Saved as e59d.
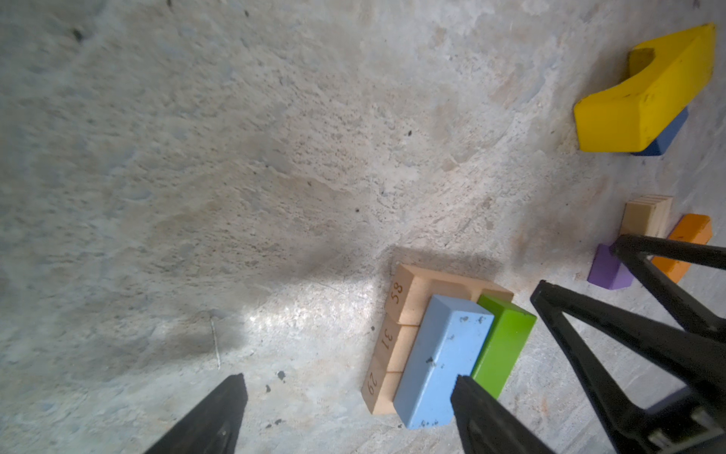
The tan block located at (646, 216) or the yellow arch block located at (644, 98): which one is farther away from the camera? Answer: The tan block is further away.
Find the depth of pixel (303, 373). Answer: About 0.127 meters.
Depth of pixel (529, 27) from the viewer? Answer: Estimated at 0.119 meters.
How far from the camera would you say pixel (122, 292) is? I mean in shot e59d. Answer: Estimated at 0.090 meters.
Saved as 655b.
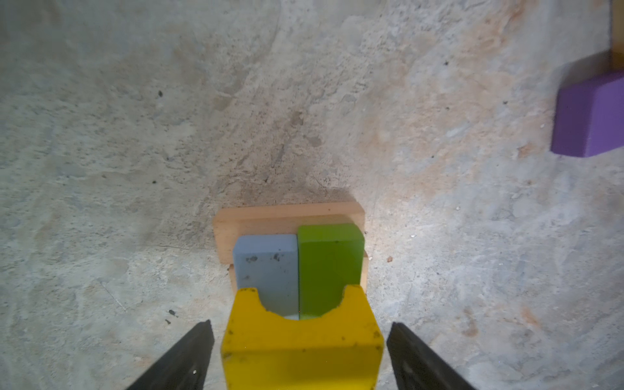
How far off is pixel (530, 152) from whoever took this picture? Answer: About 0.115 meters.
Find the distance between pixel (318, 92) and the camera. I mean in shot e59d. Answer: The depth is 0.095 meters.
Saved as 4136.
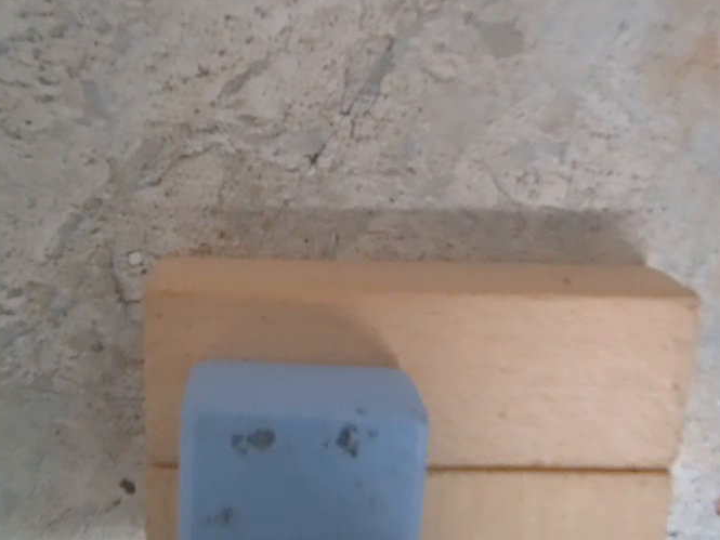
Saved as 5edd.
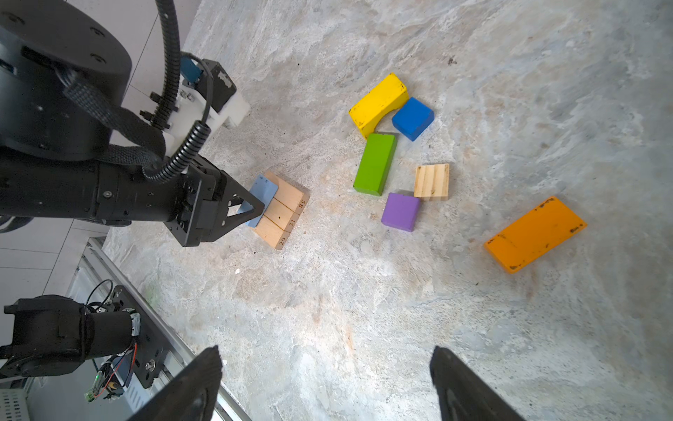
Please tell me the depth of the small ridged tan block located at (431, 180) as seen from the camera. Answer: Maybe 0.223 meters.
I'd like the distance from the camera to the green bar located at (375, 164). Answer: It's about 0.252 meters away.
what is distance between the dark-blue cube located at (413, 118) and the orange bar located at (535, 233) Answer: It's about 0.144 meters.
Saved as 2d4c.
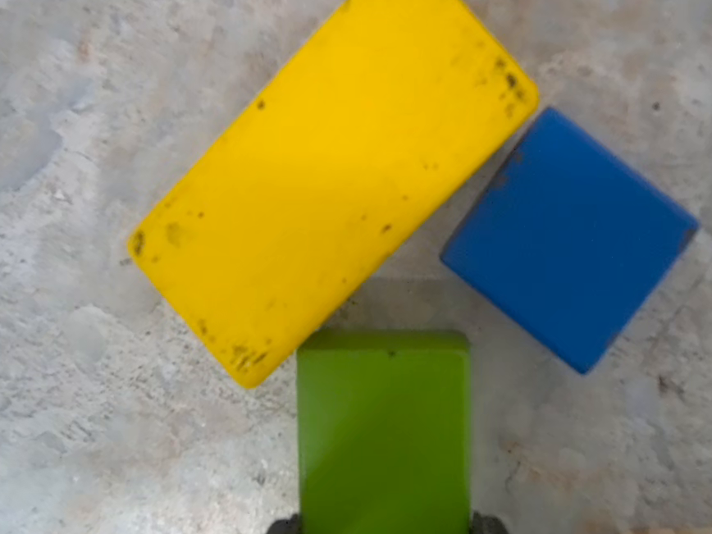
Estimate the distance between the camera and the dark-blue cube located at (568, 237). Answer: Around 0.085 meters.
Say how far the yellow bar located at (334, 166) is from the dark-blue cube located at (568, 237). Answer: My estimate is 0.038 meters.
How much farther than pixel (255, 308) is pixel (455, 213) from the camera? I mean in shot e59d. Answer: The gap is 0.026 meters.
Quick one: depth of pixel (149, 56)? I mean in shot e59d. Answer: About 0.076 meters from the camera.
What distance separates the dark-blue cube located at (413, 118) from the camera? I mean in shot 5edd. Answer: It's about 0.242 meters away.
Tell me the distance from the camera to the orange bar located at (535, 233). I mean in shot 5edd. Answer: It's roughly 0.180 meters from the lens.
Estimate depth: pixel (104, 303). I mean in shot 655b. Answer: That's 0.136 meters.
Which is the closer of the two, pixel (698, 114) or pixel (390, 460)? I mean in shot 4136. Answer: Pixel (390, 460), I think.
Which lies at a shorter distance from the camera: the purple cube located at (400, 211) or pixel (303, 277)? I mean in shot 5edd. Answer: Going with the purple cube located at (400, 211).
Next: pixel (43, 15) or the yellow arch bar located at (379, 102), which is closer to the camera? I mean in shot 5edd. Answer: It's pixel (43, 15).
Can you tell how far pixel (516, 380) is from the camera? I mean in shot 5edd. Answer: Roughly 0.180 meters from the viewpoint.
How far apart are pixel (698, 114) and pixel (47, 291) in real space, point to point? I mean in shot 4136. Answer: Approximately 0.100 meters.
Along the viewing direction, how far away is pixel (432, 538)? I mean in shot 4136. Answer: Its depth is about 0.108 meters.
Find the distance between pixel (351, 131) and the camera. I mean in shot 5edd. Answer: It's roughly 0.292 meters from the lens.
